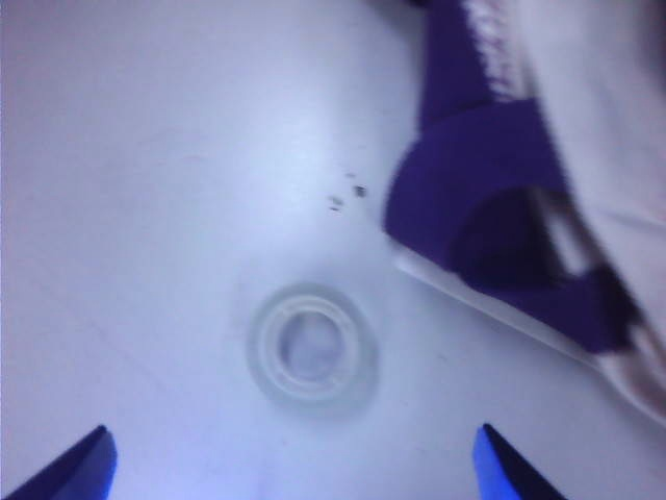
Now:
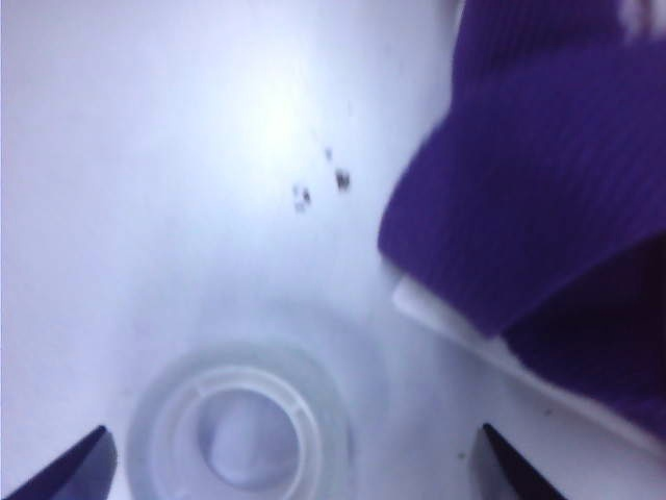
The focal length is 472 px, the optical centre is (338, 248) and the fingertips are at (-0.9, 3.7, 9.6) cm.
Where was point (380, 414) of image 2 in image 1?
[388, 327]
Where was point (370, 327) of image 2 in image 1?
[380, 278]
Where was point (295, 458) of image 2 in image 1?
[341, 350]
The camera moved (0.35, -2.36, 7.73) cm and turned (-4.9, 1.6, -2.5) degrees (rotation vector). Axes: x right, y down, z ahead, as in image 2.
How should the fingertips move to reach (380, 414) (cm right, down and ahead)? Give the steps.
Match in image 1: (388, 327)
Lens distortion: small
Without the rotation = (388, 327) rotated by (4.9, -1.6, 2.5) degrees = (372, 288)
Disparity in y = 288 − 414 = -126 px
Pixels from centre = 288 − 248 = 40 px
Depth = (focal length × move down − pixels from centre × move ahead) ÷ disparity = (472 × (-2.36) − 40 × 7.73) ÷ (-126) = (-1113.92 − 309.2) ÷ (-126) = -1423.12 ÷ (-126) = 11.3 cm
Right of the camera = (x − centre x) × depth ÷ focal length = (380 − 338) × 11.3 ÷ 472 = 1.0 cm
Down from the camera = (y − centre y) × depth ÷ focal length = (414 − 248) × 11.3 ÷ 472 = 4.0 cm
Offset = (right, down, depth) − fingertips = (1.0, 4.0, 11.3) − (-0.9, 3.7, 9.6) = (1.9, 0.3, 1.7) cm
Would closing now pinch that exact spot? maybe
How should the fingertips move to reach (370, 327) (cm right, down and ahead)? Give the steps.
Match in image 1: (380, 278)
Lens distortion: small
Without the rotation = (380, 278) rotated by (4.9, -1.6, 2.5) degrees = (366, 239)
Disparity in y = 239 − 327 = -88 px
Pixels from centre = 239 − 248 = -9 px
Depth = (focal length × move down − pixels from centre × move ahead) ÷ disparity = (472 × (-2.36) − (-9) × 7.73) ÷ (-88) = (-1113.92 − (-69.57)) ÷ (-88) = -1044.35 ÷ (-88) = 11.9 cm
Right of the camera = (x − centre x) × depth ÷ focal length = (370 − 338) × 11.9 ÷ 472 = 0.8 cm
Down from the camera = (y − centre y) × depth ÷ focal length = (327 − 248) × 11.9 ÷ 472 = 2.0 cm
Offset = (right, down, depth) − fingertips = (0.8, 2.0, 11.9) − (-0.9, 3.7, 9.6) = (1.7, -1.7, 2.3) cm
Would closing now pinch that exact spot? no
